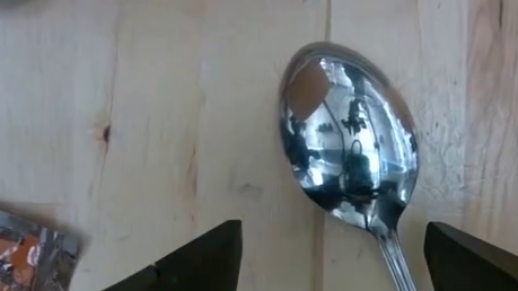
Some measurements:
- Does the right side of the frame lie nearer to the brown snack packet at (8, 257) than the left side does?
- No
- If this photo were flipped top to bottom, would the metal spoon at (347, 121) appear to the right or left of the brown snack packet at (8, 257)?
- Right
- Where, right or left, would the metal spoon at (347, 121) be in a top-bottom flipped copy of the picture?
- Right
